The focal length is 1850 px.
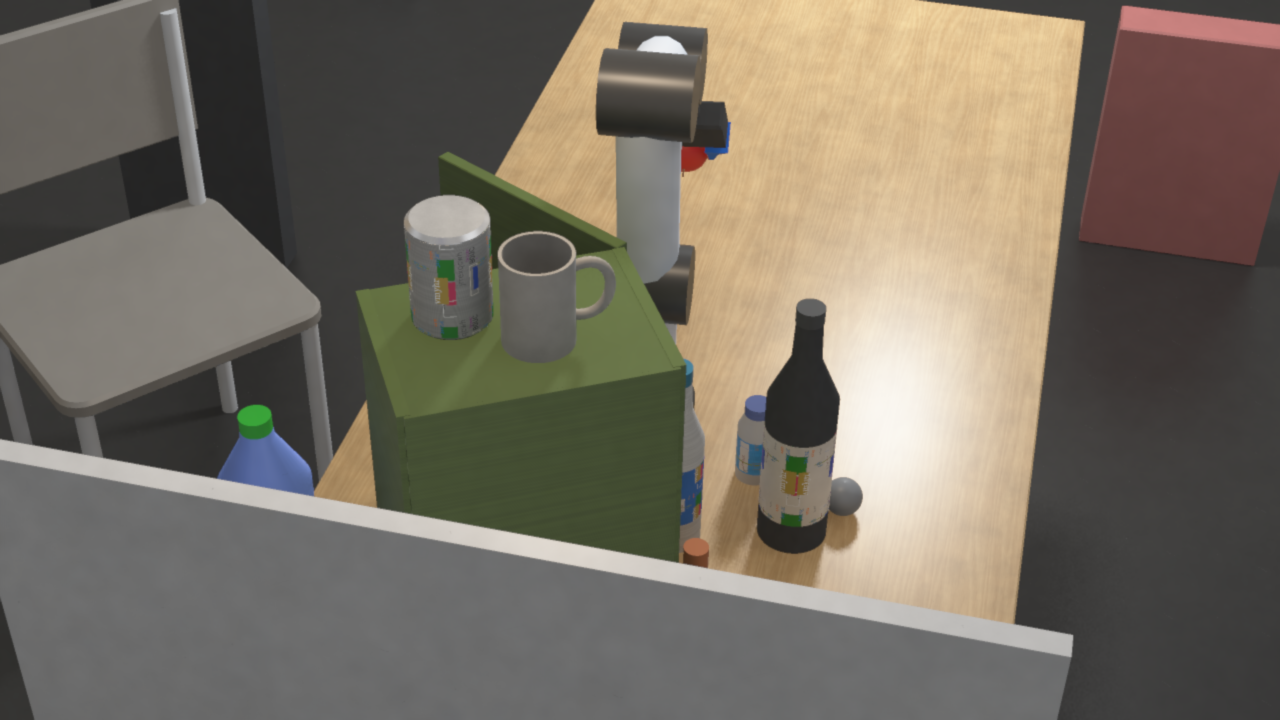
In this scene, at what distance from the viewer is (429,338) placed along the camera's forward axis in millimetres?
1648

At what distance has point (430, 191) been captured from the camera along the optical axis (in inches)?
159.01

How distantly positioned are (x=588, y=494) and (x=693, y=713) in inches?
15.38

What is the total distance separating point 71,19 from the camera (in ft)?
9.357

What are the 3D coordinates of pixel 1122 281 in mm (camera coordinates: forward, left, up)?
(3813, -992, 161)

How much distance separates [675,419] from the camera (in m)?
1.654

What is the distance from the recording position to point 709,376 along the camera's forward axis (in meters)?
2.228

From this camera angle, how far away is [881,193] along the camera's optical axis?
255.1 cm

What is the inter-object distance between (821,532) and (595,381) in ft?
1.577

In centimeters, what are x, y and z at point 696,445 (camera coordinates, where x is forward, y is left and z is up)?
(190.7, -5.8, -8.8)

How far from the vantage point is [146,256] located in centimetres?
303.3

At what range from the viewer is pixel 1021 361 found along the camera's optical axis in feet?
7.414

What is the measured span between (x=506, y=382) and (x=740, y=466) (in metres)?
0.529

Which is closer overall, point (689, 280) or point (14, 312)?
point (689, 280)

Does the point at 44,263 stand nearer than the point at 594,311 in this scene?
No

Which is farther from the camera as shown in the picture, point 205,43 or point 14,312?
point 205,43

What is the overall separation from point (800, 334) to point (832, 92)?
100.6cm
